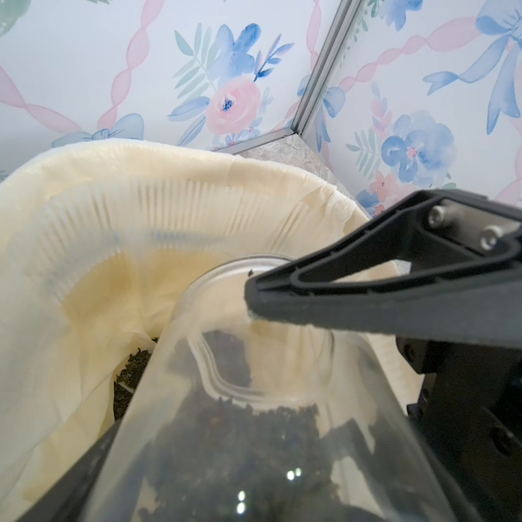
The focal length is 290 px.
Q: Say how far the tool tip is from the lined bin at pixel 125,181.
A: about 173 millimetres
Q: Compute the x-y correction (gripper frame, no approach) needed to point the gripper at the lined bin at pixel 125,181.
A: 94 millimetres left, then 47 millimetres up
